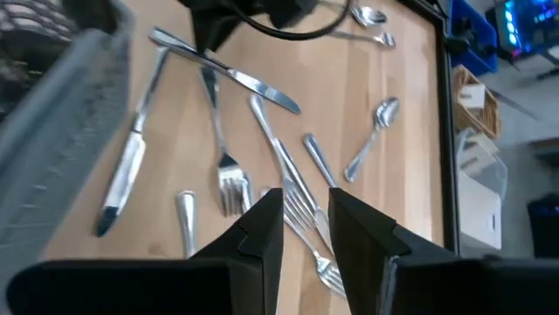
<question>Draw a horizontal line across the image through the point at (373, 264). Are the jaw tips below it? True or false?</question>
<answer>False.</answer>
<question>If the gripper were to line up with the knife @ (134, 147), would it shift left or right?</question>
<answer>left</answer>
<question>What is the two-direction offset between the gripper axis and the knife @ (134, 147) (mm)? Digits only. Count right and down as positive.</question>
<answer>-164, 43</answer>
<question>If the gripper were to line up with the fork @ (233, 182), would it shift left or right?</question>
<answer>left</answer>
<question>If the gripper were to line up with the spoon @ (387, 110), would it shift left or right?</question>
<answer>right</answer>
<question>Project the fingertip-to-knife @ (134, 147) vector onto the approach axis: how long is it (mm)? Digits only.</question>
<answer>189</answer>
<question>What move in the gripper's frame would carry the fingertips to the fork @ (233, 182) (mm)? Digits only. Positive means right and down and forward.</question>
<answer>-63, 90, 202</answer>
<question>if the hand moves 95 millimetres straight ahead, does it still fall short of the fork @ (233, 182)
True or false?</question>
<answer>True.</answer>
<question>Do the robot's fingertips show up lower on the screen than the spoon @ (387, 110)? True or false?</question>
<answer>True.</answer>
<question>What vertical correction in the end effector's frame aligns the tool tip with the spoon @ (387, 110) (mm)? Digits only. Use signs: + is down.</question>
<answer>43</answer>
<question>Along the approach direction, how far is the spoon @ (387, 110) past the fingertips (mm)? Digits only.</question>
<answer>381</answer>
